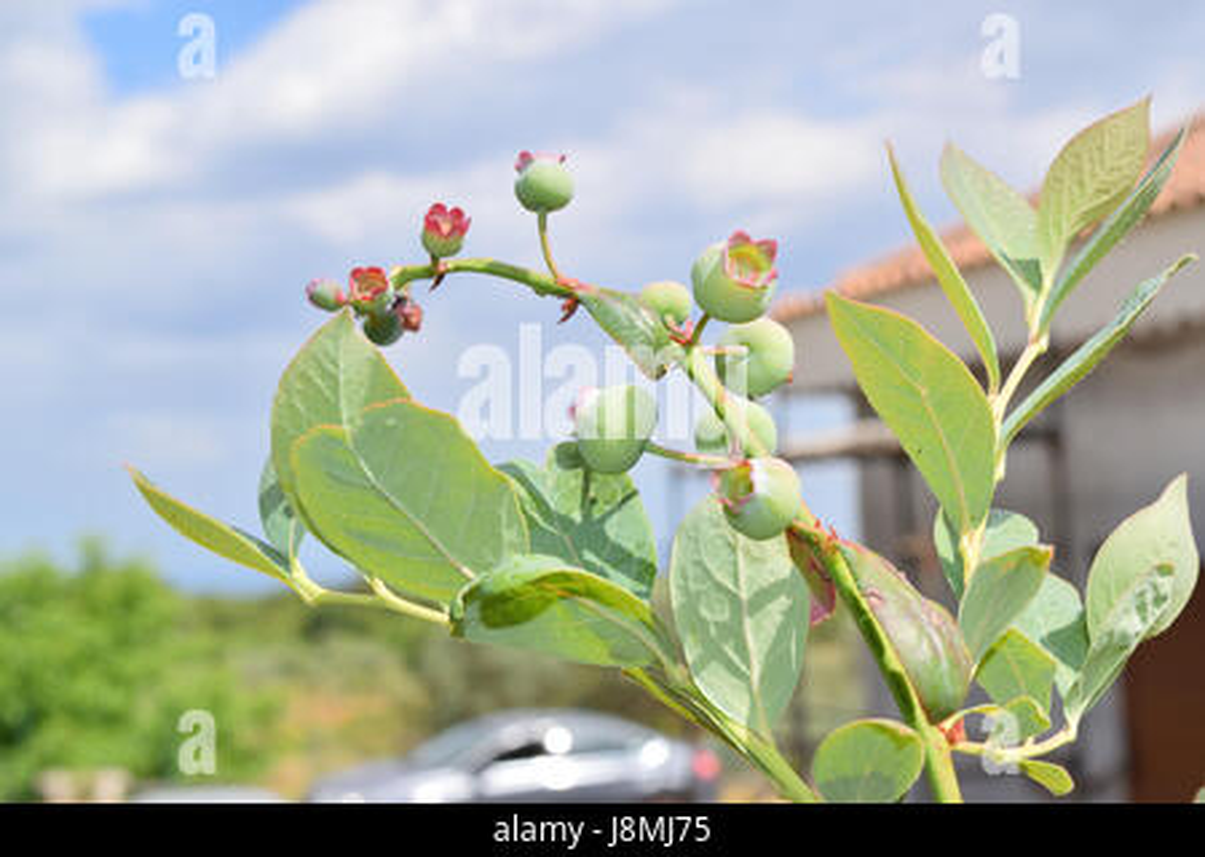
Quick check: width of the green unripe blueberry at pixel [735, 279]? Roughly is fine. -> 1 centimeter
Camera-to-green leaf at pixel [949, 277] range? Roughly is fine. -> 28 centimeters
